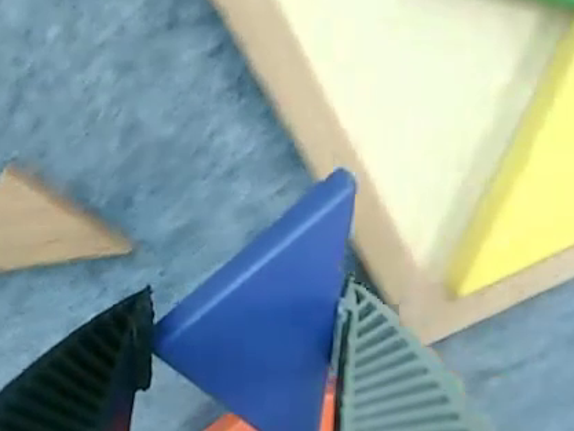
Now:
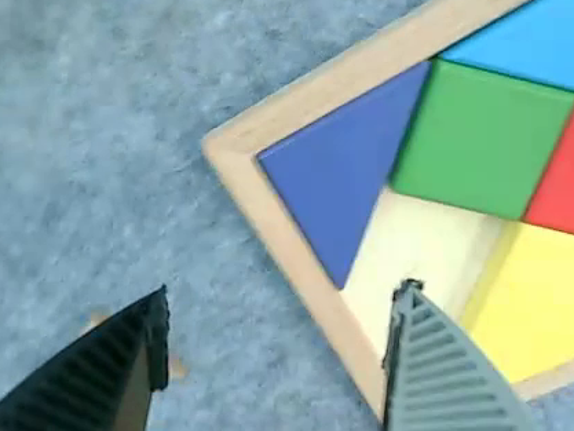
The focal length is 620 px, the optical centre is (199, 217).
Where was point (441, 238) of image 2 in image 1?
[478, 49]
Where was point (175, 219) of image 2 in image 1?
[118, 23]
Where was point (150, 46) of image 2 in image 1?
out of view
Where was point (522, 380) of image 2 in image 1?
out of view
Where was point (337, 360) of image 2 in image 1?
hidden
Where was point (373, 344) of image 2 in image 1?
[384, 204]
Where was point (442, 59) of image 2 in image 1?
out of view
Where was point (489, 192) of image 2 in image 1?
out of view
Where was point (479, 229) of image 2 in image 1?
[530, 34]
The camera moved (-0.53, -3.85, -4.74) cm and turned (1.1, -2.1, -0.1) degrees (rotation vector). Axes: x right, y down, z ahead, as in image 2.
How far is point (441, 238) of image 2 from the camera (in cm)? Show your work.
Match in image 1: (478, 49)
Lens distortion: small
With the camera's turn undone = (478, 49) rotated by (-1.1, 2.1, 0.1) degrees = (505, 59)
Shift in y = 59 - 238 = -179 px
Pixels from centre = 59 - 217 = -158 px
Depth = (focal length * move down - pixels from centre * move ahead) / shift = (620 * (-3.85) - (-158) * (-4.74)) / (-179) = (-2387 - 748.92) / (-179) = -3135.92 / (-179) = 17.5 cm
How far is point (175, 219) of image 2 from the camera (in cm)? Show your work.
Match in image 1: (118, 23)
Lens distortion: small
With the camera's turn undone = (118, 23) rotated by (-1.1, 2.1, 0.1) degrees = (142, 37)
Shift in y = 37 - 219 = -182 px
Pixels from centre = 37 - 217 = -180 px
Depth = (focal length * move down - pixels from centre * move ahead) / shift = (620 * (-3.85) - (-180) * (-4.74)) / (-182) = (-2387 - 853.2) / (-182) = -3240.2 / (-182) = 17.8 cm
